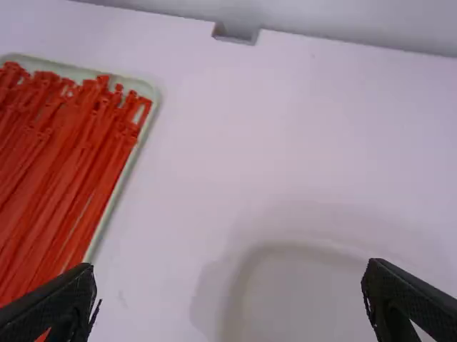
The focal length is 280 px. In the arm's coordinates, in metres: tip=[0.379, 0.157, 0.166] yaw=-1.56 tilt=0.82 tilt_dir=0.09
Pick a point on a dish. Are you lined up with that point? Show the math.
Dish: at (308, 285)
Spot straight below the gripper: (249, 280)
Gap right in the image ~ 0.056 m
Gap up in the image ~ -0.005 m
Image right, in the arm's axes = (cos(yaw), sin(yaw)) = (cos(-1.56), sin(-1.56)) = (0.011, -1.000)
Image up, in the arm's axes = (-sin(yaw), cos(yaw)) = (1.000, 0.011)
Move = gap right * image right + gap up * image up = 0.056 * (0.011, -1.000) + (-0.005) * (1.000, 0.011) = (-0.004, -0.056) m
Target = tip + move = (0.379, 0.157) + (-0.004, -0.056) = (0.375, 0.101) m
Distance to move = sqrt((-0.004)**2 + (-0.056)**2) = 0.056 m
Lined up (within 0.02 m)? 0.056 >= 0.02, so no
